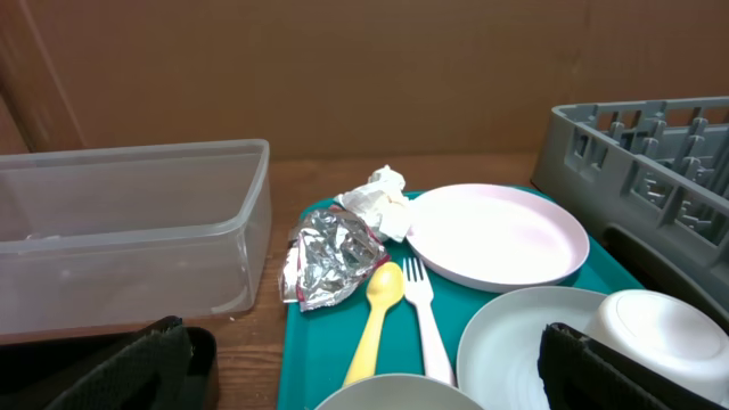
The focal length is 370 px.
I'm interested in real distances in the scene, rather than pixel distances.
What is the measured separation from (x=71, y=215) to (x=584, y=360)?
525mm

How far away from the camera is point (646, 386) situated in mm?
63

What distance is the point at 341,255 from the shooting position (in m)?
0.320

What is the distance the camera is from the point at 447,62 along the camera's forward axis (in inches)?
21.60

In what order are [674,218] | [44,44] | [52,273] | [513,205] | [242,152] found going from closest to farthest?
1. [52,273]
2. [674,218]
3. [242,152]
4. [513,205]
5. [44,44]

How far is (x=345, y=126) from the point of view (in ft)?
1.963

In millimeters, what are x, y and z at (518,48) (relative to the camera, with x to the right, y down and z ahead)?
(224, -232, 541)

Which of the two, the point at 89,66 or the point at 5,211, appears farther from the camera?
the point at 89,66

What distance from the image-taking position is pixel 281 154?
2.036 ft

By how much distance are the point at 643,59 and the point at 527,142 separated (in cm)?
19.9

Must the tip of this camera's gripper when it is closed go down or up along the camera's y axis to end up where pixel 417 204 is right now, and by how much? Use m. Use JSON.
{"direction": "up", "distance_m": 0.036}

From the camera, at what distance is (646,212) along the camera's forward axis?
0.334m

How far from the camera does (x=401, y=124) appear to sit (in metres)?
0.597

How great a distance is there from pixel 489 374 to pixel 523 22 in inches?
19.01

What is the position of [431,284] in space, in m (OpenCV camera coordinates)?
(0.060, 0.072, 0.344)

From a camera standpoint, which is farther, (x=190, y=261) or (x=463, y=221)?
(x=463, y=221)

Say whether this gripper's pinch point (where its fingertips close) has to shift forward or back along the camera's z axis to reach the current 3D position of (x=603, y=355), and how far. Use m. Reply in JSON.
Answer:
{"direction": "back", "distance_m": 0.021}

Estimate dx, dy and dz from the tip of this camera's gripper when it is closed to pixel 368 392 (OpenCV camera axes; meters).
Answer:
(0.002, 0.072, 0.113)

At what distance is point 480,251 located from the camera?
38.1cm

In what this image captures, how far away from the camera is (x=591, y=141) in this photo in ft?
1.251

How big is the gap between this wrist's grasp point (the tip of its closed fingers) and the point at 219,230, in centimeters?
19.9

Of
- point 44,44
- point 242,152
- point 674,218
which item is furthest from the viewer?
point 44,44

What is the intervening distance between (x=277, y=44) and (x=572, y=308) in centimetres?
49.3

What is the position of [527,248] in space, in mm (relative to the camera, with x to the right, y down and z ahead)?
(167, 44, 382)

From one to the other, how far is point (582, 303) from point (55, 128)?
772 millimetres

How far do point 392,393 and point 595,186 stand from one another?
0.314m

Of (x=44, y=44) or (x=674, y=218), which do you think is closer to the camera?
(x=674, y=218)
